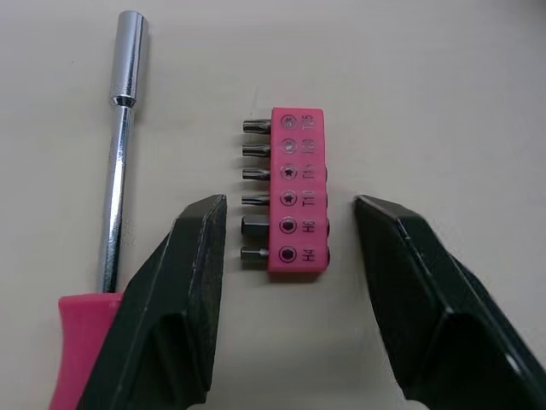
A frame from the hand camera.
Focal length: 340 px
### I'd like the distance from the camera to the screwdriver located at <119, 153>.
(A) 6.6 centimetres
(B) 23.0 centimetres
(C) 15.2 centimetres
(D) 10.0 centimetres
(D) 10.0 centimetres

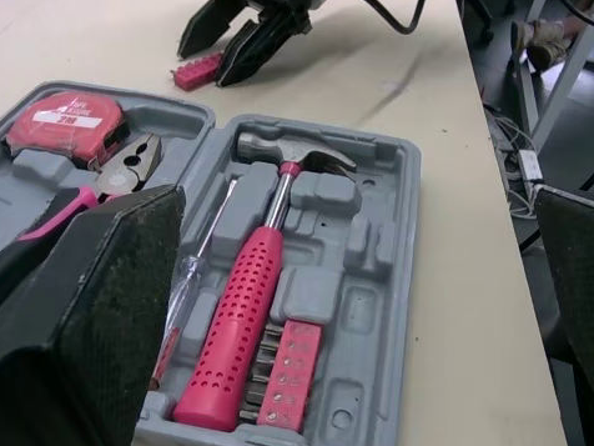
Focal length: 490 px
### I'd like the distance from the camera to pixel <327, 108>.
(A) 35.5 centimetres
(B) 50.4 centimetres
(A) 35.5 centimetres

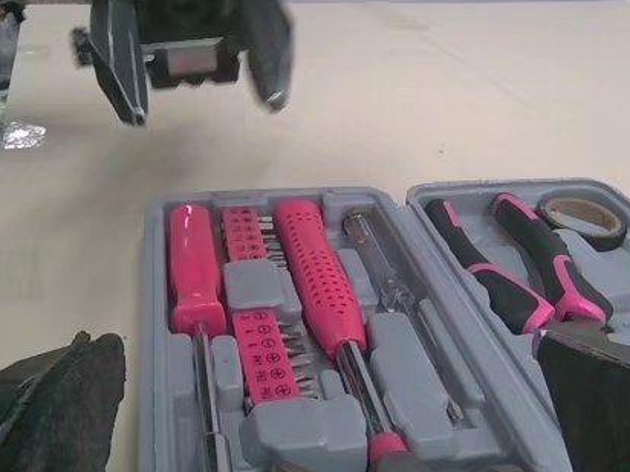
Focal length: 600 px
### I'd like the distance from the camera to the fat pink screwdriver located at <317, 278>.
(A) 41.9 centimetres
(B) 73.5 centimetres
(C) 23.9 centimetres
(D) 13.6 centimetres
(C) 23.9 centimetres

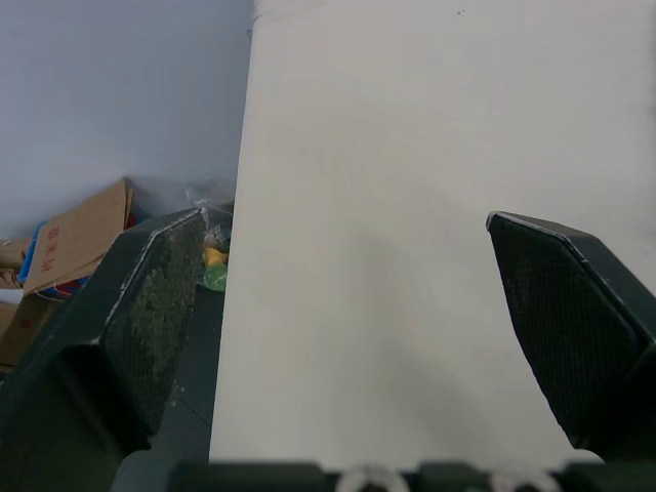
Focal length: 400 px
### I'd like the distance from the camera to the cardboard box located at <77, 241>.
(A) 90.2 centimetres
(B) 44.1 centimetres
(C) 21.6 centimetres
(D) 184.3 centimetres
(A) 90.2 centimetres

